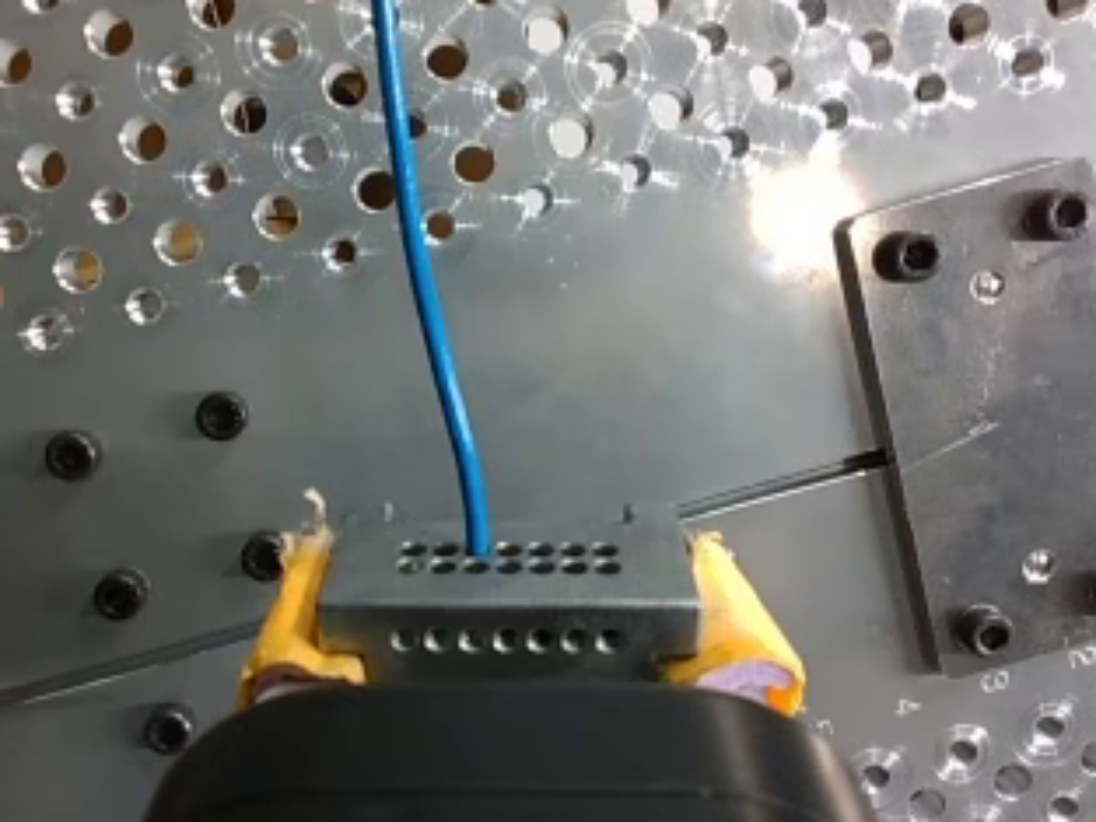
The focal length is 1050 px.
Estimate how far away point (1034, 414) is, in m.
0.22
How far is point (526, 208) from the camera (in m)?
0.21
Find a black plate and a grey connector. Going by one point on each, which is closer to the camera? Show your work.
Black plate: at (999, 411), depth ≈ 21.6 cm
Grey connector: at (516, 624), depth ≈ 11.4 cm
Comparison: 11.4 < 21.6
Answer: grey connector
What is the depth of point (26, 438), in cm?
21.2
